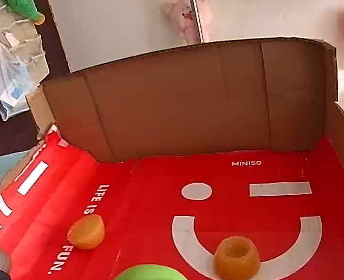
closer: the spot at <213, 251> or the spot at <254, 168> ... the spot at <213, 251>
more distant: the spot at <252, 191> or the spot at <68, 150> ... the spot at <68, 150>
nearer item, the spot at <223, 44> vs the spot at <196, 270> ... the spot at <196, 270>
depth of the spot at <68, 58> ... 150.7 cm
